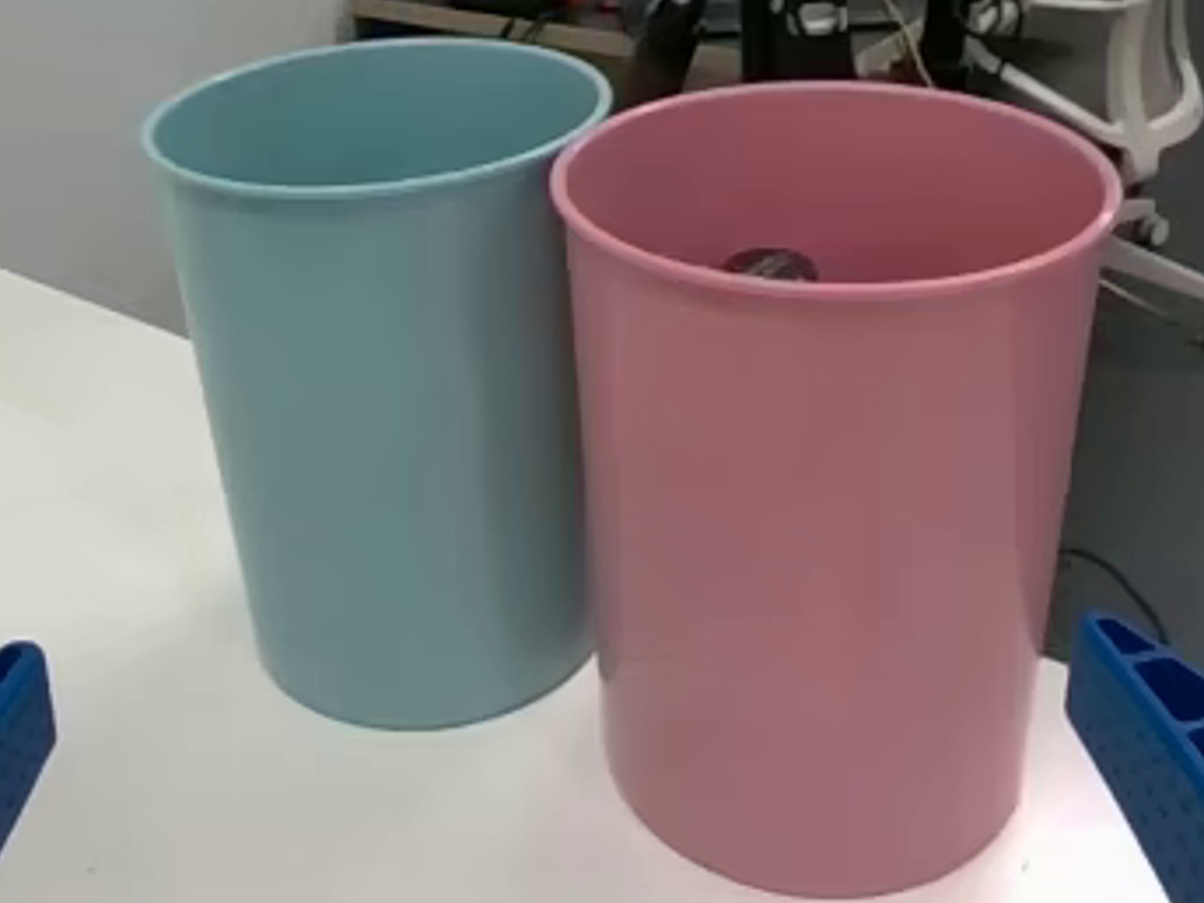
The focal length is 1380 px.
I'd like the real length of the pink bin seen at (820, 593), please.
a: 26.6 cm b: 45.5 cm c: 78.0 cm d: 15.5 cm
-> a: 26.6 cm
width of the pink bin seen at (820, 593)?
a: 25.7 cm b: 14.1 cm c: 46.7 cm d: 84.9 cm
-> b: 14.1 cm
